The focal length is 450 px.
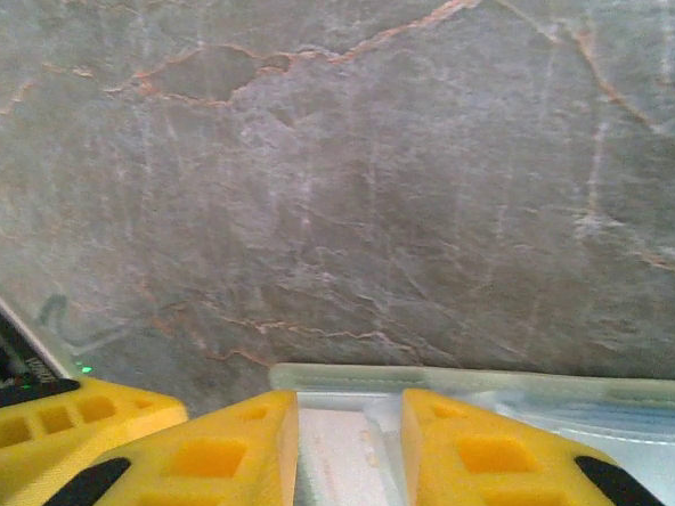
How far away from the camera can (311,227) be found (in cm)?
13.0

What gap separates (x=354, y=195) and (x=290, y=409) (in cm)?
5.8

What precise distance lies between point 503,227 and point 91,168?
0.179 m

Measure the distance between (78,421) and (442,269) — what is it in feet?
0.404

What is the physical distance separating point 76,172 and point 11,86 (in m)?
0.064

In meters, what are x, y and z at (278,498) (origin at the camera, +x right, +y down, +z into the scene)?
(-0.010, 0.041, 0.075)

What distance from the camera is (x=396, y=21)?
0.324 ft

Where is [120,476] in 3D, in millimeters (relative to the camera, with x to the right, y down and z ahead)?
(-30, 30, 62)

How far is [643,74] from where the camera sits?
75 mm

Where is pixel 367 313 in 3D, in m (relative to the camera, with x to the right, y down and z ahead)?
(0.009, 0.017, 0.127)

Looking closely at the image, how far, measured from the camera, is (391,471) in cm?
13.4

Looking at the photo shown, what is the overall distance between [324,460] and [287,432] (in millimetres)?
78

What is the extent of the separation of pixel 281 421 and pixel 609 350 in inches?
2.69

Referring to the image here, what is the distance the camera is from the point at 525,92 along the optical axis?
0.087m

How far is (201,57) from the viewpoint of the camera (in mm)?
139

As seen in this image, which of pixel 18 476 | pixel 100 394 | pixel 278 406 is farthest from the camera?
pixel 100 394

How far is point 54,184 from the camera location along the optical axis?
22.4 cm

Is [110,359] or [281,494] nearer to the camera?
[281,494]

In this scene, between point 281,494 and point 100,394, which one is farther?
point 100,394

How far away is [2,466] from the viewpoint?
124mm

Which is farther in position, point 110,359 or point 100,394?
point 110,359

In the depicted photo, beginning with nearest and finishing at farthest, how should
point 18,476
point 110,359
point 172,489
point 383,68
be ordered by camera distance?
point 172,489 → point 383,68 → point 18,476 → point 110,359

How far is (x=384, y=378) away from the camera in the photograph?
13.0cm
